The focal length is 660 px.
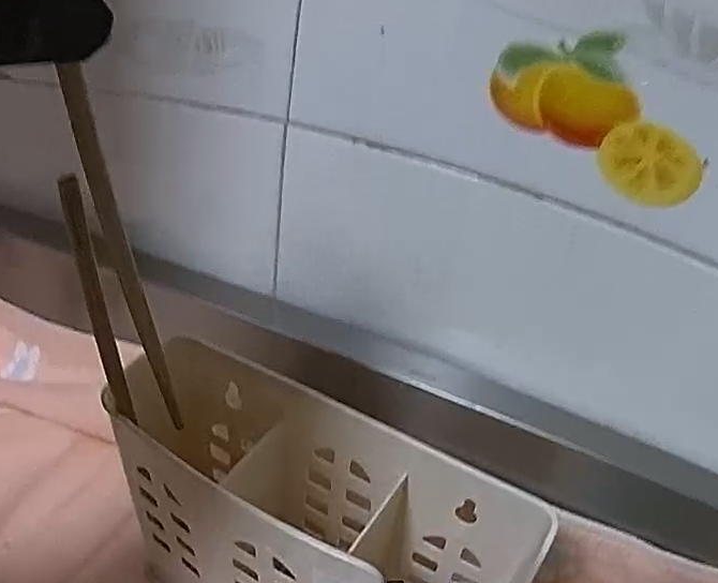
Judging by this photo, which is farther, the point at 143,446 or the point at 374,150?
the point at 374,150

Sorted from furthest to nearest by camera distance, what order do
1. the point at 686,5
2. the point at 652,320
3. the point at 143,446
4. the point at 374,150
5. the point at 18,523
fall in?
the point at 18,523, the point at 374,150, the point at 652,320, the point at 143,446, the point at 686,5

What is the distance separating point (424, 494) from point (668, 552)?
153 millimetres

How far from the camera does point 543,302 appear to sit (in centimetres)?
31.6

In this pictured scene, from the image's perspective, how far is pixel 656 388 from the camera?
30.6 centimetres

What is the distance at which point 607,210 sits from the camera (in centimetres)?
28.1

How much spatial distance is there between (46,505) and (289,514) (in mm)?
174

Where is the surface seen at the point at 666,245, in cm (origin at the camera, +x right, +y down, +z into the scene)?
(13.6, -2.5, 27.4)

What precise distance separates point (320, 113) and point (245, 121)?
47 mm

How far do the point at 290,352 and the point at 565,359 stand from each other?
0.15m

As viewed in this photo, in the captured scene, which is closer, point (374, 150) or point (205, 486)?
point (205, 486)

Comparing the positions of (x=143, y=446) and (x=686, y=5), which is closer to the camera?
(x=686, y=5)

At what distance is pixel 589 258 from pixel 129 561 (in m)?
0.31

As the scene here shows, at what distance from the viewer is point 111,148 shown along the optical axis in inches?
15.67

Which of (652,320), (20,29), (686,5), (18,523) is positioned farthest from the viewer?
(18,523)

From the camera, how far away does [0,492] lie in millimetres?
378

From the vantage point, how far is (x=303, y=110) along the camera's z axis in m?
0.33

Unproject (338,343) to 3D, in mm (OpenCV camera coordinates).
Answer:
(-12, 29, 364)

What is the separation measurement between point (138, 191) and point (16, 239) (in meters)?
0.12

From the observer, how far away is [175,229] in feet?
1.33

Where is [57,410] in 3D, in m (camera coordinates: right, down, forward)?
(-0.214, 0.074, 0.426)

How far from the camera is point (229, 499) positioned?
236 mm

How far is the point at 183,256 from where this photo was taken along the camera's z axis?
413mm
